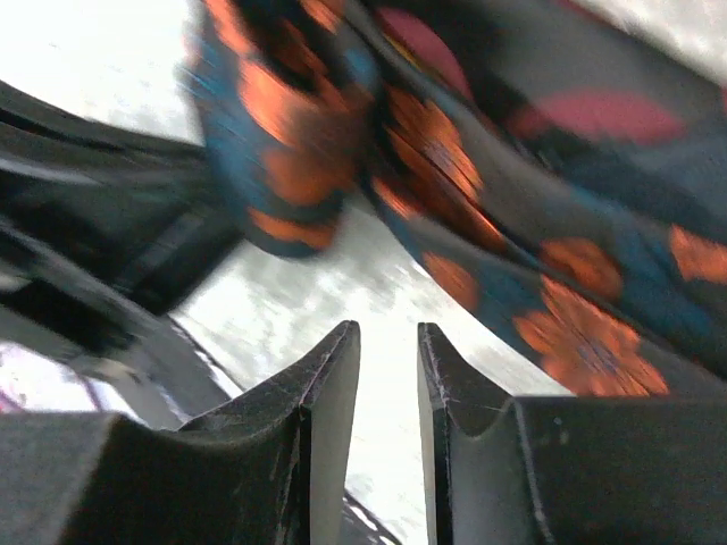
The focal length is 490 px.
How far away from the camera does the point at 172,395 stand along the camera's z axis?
0.36 meters

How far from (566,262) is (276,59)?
91 mm

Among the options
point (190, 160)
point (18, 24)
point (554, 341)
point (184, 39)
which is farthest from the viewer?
point (18, 24)

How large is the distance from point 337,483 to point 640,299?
8.5 centimetres

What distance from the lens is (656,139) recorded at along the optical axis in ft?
0.36

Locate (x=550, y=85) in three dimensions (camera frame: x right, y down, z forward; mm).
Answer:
(48, -48, 123)

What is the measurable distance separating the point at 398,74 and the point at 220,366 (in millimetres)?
223

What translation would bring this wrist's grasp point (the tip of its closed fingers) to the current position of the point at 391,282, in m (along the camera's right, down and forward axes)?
(0.004, -0.014, 0.041)

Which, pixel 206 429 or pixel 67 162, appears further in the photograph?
pixel 67 162

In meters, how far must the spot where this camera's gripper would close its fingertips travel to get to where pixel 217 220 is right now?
0.08

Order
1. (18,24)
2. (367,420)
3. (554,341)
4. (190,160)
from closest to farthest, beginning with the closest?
(554,341)
(190,160)
(367,420)
(18,24)

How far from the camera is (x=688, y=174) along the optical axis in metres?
0.11

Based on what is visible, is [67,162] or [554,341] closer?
[554,341]

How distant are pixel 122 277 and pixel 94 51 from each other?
0.691ft

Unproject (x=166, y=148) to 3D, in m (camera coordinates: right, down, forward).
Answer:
(-0.068, -0.043, 0.178)

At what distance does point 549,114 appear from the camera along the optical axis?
0.12m

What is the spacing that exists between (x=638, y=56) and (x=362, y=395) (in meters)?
0.17

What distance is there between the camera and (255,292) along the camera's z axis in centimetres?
25.9

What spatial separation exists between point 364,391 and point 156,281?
9.6cm

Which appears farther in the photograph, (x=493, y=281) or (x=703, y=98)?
(x=493, y=281)

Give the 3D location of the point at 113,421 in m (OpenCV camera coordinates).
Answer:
(-0.017, 0.010, 0.035)

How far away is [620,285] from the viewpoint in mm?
119

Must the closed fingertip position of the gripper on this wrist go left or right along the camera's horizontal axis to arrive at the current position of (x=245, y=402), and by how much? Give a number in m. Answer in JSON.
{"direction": "left", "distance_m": 0.028}

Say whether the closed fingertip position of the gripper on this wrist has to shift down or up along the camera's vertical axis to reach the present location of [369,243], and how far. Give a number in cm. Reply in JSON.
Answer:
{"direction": "up", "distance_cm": 2.9}

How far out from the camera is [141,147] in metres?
0.17

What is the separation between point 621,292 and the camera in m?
0.12

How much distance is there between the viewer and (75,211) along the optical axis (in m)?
0.16
